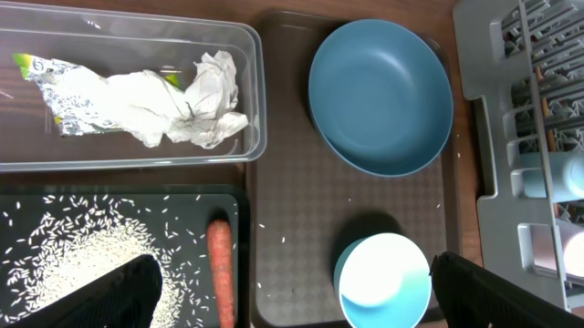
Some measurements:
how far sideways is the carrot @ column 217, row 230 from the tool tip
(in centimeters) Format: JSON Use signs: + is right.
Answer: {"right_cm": -8.2}
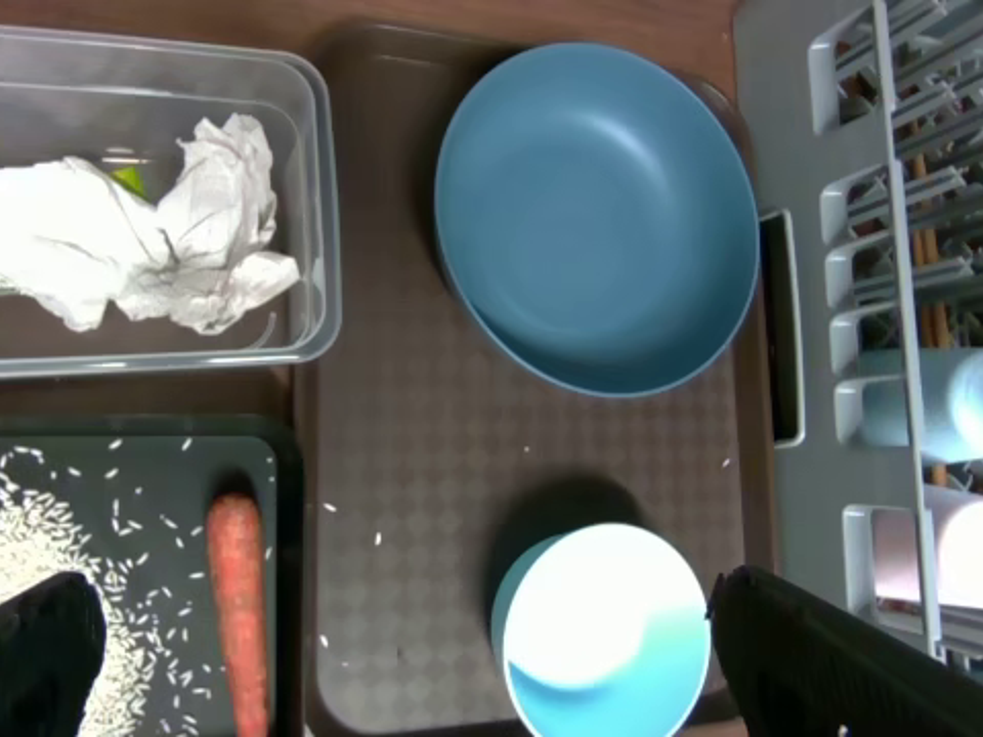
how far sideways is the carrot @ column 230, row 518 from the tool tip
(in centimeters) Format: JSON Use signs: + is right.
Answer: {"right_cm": -8.2}
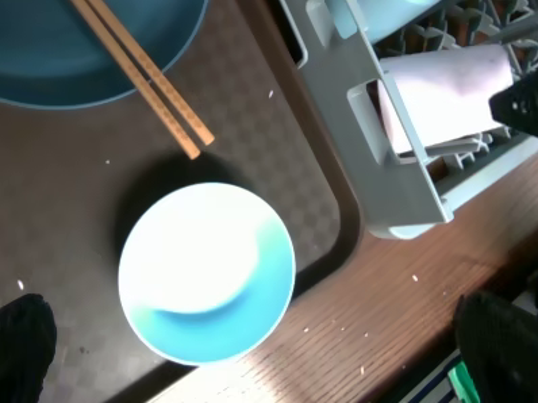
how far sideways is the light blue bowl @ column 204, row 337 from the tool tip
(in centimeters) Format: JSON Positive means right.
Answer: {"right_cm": -3.3}
